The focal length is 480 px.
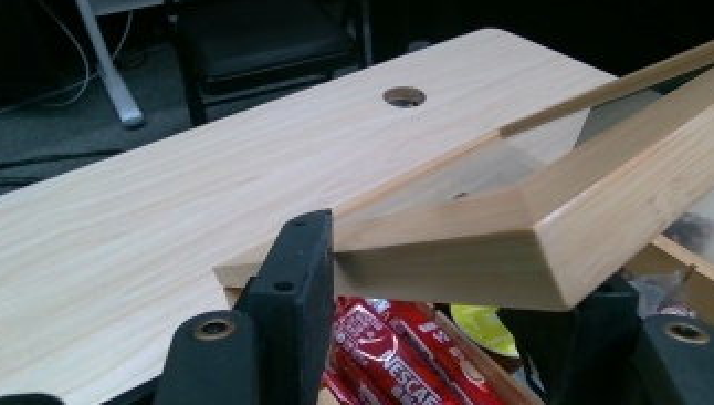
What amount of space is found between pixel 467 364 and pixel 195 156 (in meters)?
0.351

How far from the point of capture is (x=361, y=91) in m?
0.571

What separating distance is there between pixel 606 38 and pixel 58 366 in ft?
3.890

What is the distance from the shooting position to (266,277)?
80 mm

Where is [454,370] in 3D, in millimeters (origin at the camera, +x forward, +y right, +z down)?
(217, 45, 78)

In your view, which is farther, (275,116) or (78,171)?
(275,116)

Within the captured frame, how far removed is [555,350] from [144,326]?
31.1cm

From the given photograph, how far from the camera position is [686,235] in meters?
0.381

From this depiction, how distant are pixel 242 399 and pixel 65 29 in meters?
2.133

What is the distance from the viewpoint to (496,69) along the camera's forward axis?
61.5cm

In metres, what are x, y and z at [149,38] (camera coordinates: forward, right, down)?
(2.140, -0.888, -0.699)

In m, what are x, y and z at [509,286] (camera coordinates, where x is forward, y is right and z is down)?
(0.075, 0.024, 0.013)

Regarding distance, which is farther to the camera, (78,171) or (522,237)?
(78,171)

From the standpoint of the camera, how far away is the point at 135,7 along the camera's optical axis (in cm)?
185.5

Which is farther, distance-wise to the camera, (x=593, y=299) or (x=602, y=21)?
(x=602, y=21)

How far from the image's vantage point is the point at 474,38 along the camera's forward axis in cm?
68.6

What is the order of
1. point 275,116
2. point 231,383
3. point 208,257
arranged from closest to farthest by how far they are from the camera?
point 231,383 < point 208,257 < point 275,116

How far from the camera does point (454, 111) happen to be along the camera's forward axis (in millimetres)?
537

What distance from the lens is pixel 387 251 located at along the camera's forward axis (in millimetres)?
97

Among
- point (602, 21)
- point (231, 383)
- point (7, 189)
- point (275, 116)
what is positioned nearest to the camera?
point (231, 383)

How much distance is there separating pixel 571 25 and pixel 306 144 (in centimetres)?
95.6

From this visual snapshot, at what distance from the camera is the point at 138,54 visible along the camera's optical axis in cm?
210.9

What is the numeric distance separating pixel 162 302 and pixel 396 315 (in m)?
0.191
